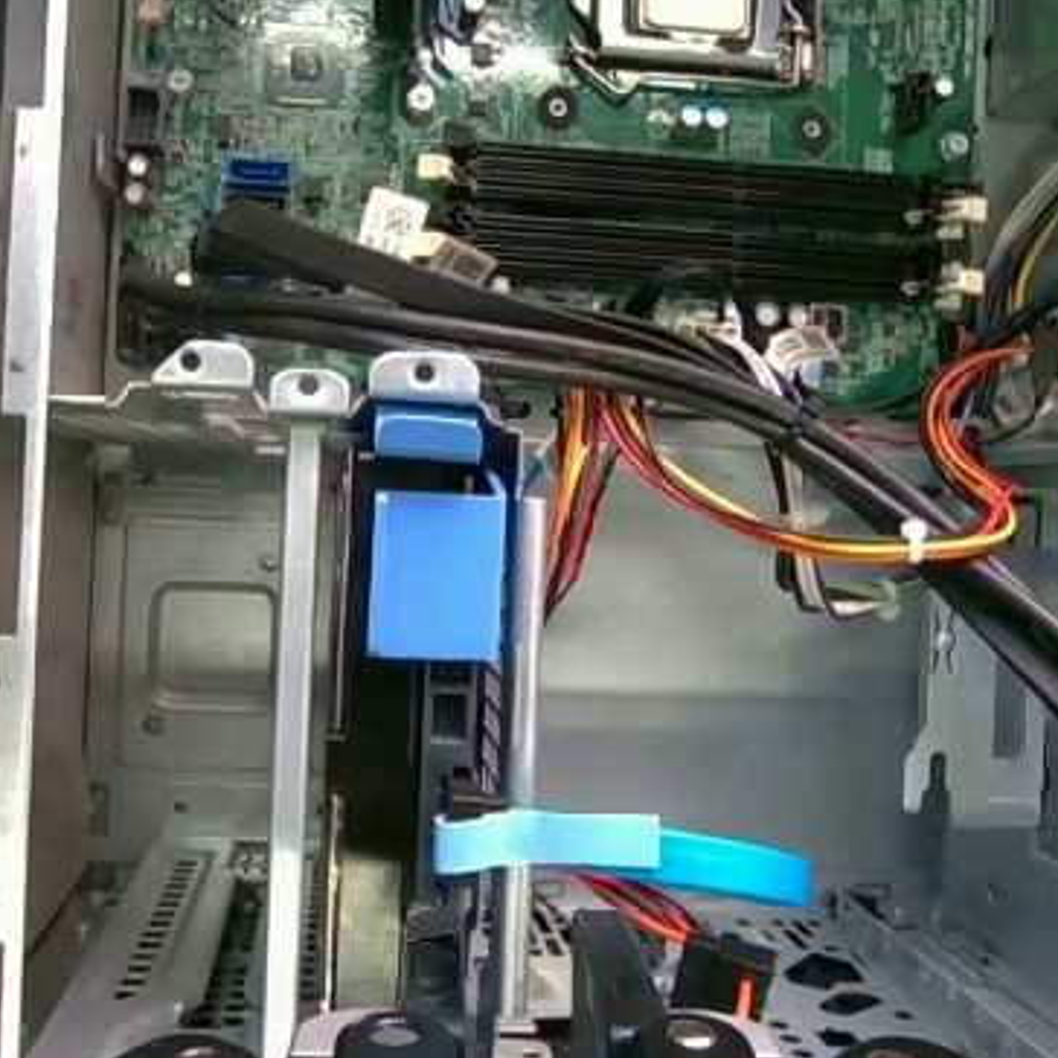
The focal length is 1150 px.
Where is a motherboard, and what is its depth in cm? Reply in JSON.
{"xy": [623, 45], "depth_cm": 32.3}
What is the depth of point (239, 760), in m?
0.328
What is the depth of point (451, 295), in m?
0.253
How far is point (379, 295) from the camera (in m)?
0.254
